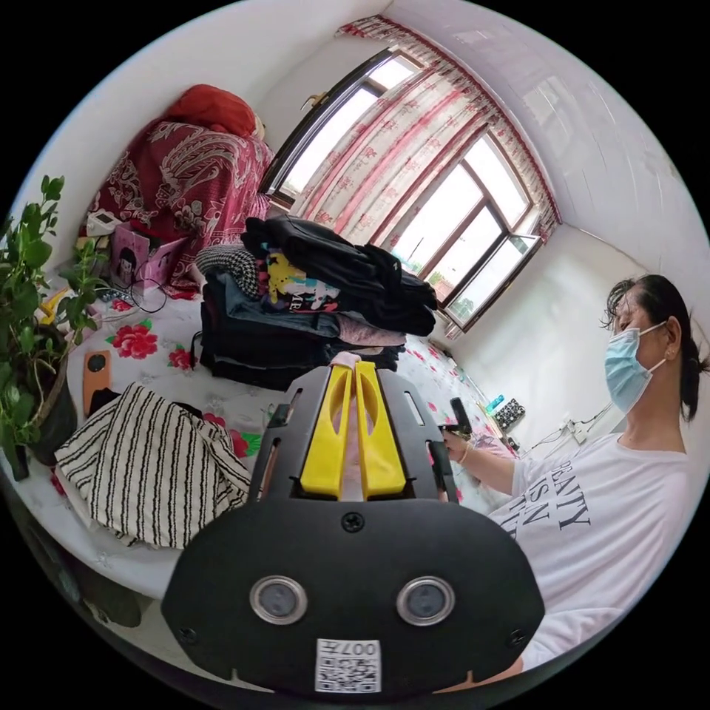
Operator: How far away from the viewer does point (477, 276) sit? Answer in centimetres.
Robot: The camera is 250.8 cm from point (477, 276).
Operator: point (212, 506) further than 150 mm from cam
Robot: Yes
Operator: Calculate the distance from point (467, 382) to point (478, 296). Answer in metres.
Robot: roughly 1.163 m
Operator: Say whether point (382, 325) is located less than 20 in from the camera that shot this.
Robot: No
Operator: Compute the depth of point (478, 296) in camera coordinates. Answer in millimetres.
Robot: That's 2450 mm.
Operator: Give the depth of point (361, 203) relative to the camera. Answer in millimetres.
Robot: Somewhere near 1523 mm.
